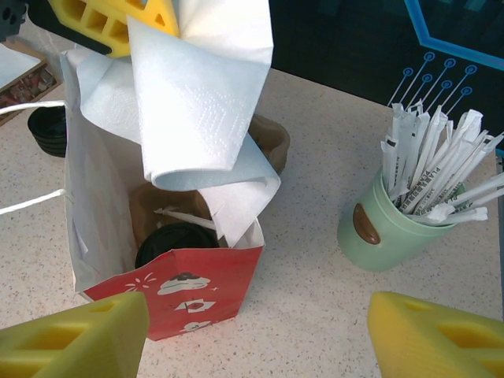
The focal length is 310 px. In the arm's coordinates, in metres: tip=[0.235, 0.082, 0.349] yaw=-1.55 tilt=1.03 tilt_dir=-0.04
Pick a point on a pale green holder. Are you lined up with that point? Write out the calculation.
Pale green holder: pixel (379, 238)
Where the gripper would land, going straight down: (231, 367)
Gap right in the picture: about 0.177 m
Gap up in the picture: about 0.135 m
Picture right, in the arm's axes = (cos(yaw), sin(yaw)) = (cos(-1.55), sin(-1.55)) = (0.021, -1.000)
Picture up, in the arm's axes = (-sin(yaw), cos(yaw)) = (1.000, 0.021)
Move = gap right * picture right + gap up * picture up = 0.177 * (0.021, -1.000) + 0.135 * (1.000, 0.021) = (0.139, -0.174) m
New position = tip + move = (0.235, 0.082) + (0.139, -0.174) = (0.374, -0.092) m
Length of the move = sqrt(0.139^2 + (-0.174)^2) = 0.223 m
Lined up (within 0.02 m)? 0.223 >= 0.02, so no
